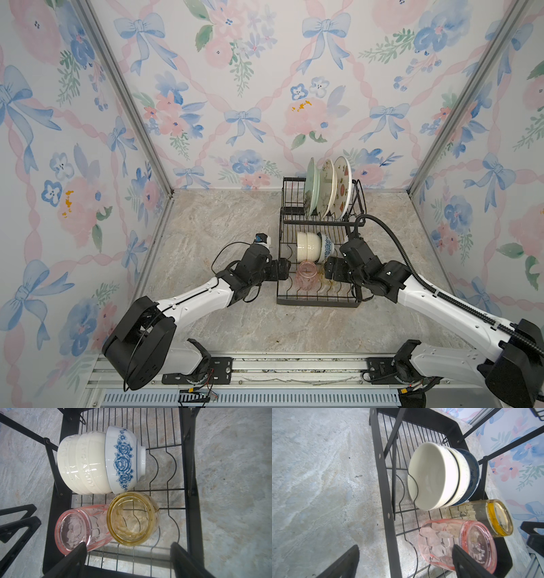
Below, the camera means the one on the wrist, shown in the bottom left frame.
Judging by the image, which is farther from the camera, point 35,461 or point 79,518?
point 35,461

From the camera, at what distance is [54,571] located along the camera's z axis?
6.1cm

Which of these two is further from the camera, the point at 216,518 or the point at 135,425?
the point at 135,425

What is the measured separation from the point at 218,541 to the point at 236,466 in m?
0.143

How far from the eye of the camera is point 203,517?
7.58 inches

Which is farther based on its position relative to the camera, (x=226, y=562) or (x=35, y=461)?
(x=35, y=461)

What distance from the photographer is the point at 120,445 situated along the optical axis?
134 mm

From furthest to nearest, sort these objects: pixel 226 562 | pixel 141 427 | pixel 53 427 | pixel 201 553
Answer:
pixel 53 427 → pixel 141 427 → pixel 226 562 → pixel 201 553

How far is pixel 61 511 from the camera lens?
0.230 meters

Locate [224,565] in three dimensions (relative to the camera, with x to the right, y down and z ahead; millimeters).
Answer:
(176, 124, 175)

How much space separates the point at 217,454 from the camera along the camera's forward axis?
20.1 cm

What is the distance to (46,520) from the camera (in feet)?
0.992

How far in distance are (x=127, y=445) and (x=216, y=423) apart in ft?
0.729

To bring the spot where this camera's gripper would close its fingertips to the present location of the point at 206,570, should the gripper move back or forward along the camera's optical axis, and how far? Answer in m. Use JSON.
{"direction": "back", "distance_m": 0.034}

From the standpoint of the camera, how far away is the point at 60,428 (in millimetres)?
343

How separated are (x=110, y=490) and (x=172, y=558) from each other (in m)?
0.128

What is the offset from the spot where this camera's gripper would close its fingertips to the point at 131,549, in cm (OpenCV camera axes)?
(0.8, 7.3, 12.6)

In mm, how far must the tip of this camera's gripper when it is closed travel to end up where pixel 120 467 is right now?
96

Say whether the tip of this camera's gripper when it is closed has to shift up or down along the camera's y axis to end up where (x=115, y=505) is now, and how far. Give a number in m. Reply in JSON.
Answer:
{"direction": "up", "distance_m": 0.033}

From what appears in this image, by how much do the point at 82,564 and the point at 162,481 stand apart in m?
0.201

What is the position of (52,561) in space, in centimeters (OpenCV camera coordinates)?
(-16.7, 14.1, 20.9)

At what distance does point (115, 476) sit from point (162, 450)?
154 mm

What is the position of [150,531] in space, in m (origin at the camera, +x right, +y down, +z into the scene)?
(0.030, 0.050, 0.129)

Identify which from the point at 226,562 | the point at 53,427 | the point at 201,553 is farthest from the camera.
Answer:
the point at 53,427

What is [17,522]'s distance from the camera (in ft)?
0.427

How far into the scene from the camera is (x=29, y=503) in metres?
0.334

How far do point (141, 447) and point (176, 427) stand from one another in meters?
0.139
